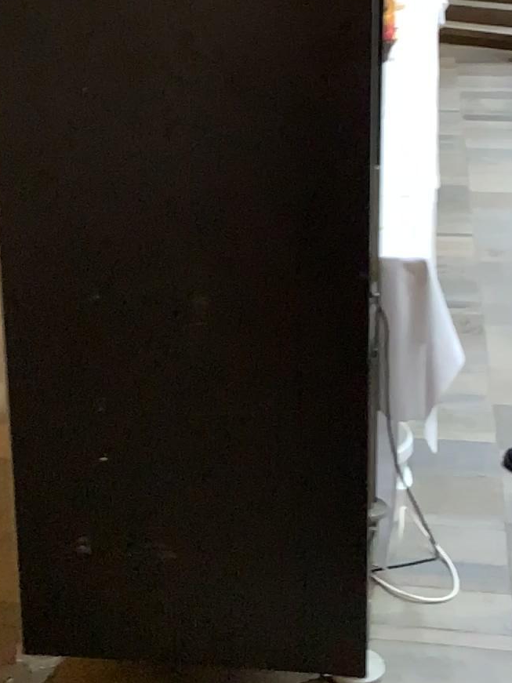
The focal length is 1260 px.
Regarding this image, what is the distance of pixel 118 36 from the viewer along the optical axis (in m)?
1.92

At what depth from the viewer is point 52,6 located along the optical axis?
191cm

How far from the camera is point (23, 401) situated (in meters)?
2.16

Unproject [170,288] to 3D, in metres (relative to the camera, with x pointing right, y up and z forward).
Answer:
(-0.14, 0.09, 2.06)

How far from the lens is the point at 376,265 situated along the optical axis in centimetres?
207

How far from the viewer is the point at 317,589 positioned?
2.24 metres

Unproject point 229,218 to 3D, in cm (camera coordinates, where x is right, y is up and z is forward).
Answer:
(-4, 20, 200)

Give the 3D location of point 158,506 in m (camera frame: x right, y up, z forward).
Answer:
(-0.17, -0.28, 2.21)

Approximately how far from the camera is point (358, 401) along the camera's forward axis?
2091 mm

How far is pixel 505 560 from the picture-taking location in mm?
2931

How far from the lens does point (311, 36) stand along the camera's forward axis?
1887 mm

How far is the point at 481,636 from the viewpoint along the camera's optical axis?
2.66 meters
